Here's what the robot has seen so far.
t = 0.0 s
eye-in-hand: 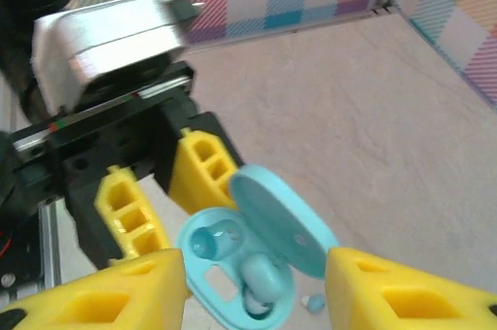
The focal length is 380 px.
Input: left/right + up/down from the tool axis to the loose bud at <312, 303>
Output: Right: 70 millimetres and down: 304 millimetres
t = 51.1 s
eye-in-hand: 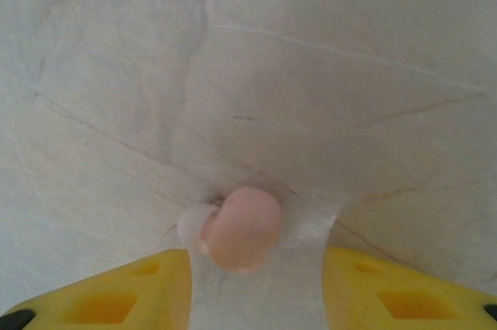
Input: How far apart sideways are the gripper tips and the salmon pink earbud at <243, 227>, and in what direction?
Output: Left: 3 millimetres
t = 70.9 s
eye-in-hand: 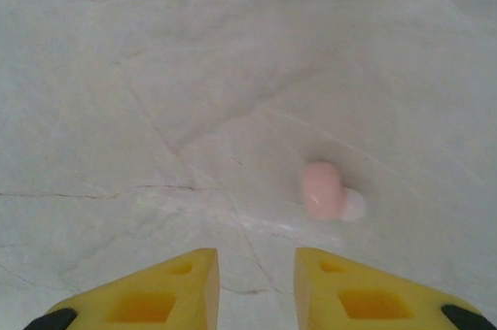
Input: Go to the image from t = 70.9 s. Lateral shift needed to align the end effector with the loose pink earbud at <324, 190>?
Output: Right: 27 millimetres
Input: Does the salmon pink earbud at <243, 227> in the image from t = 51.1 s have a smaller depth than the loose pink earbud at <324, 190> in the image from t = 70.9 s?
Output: Yes
